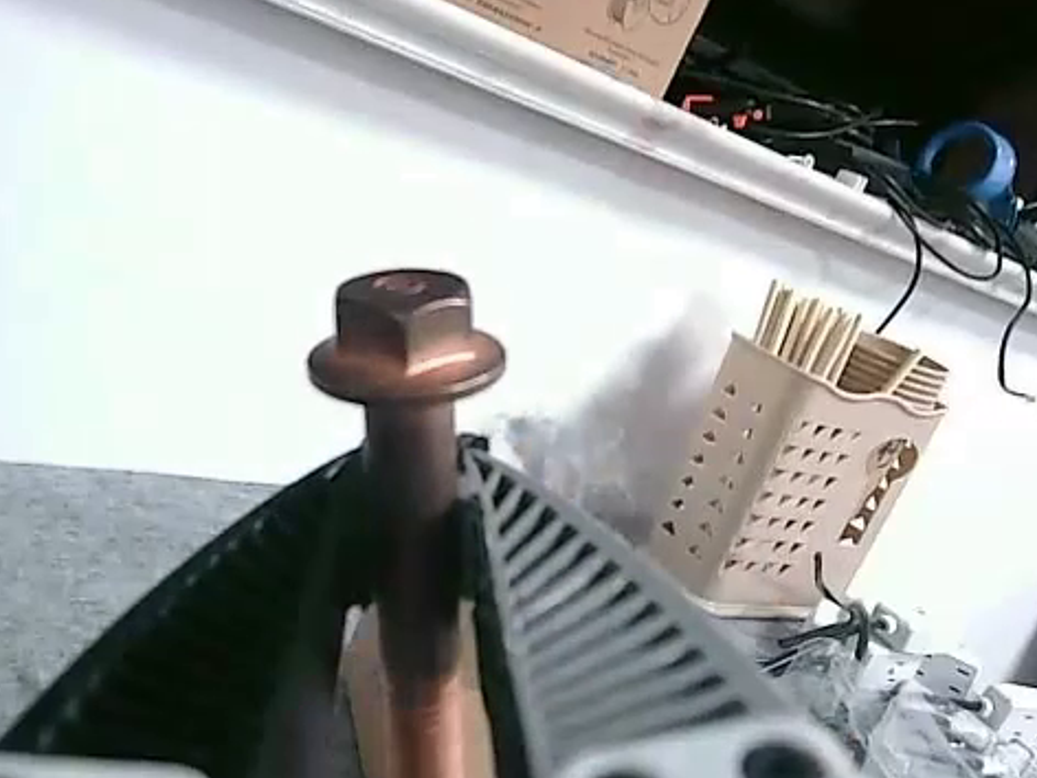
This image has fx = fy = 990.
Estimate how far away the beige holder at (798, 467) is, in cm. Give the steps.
Physical size ≈ 15.3 cm
Edge pixels: (738, 614), (834, 386)
Size in the image = √((834 - 738)² + (614 - 386)²) = 247 px
Depth = focal length · physical size / size in the image = 990 · 15.3 / 247 = 61.3 cm
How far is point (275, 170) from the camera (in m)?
0.479
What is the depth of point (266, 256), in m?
0.492
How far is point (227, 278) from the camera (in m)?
0.486
